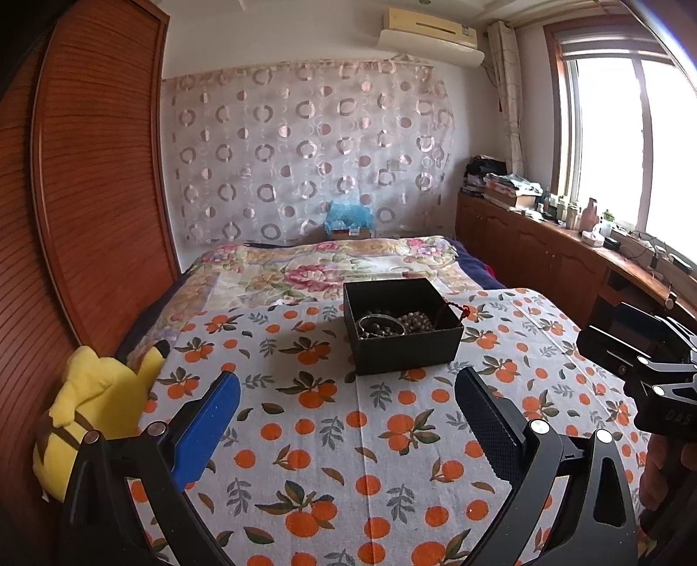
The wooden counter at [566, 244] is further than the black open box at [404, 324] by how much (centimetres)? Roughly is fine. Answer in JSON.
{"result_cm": 72}
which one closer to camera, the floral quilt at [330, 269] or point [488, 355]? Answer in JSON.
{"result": "point [488, 355]"}
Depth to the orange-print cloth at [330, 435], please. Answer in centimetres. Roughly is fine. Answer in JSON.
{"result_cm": 24}
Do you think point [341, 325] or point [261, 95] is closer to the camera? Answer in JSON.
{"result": "point [341, 325]"}
